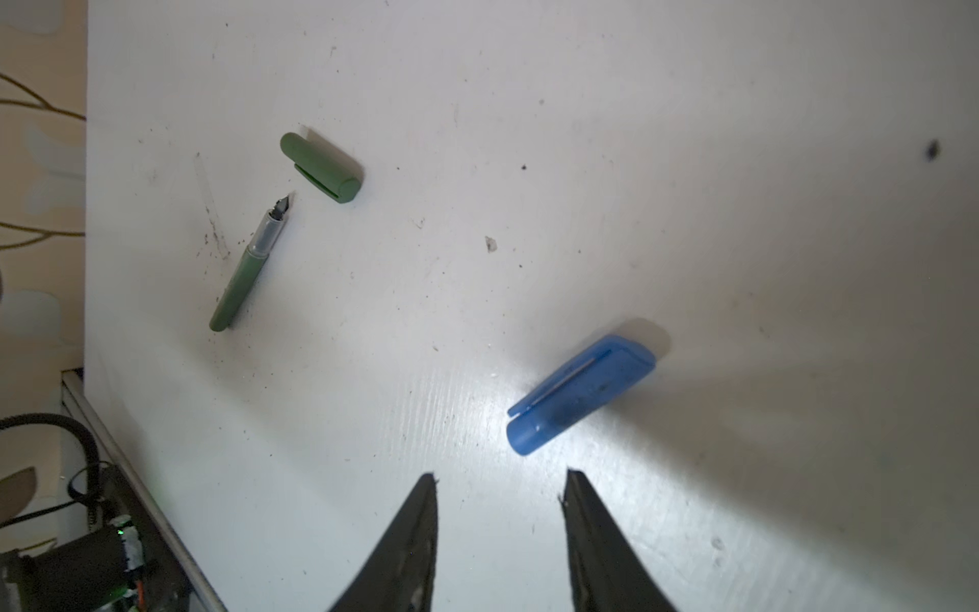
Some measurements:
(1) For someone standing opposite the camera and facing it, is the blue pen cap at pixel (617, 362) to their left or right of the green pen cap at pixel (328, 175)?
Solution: left
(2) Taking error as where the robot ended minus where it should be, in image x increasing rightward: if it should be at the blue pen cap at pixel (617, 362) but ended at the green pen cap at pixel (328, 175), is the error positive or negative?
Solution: negative
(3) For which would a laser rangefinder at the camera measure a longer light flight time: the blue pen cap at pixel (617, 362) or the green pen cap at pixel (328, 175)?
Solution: the green pen cap
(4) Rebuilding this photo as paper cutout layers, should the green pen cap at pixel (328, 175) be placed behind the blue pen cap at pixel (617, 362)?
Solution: yes
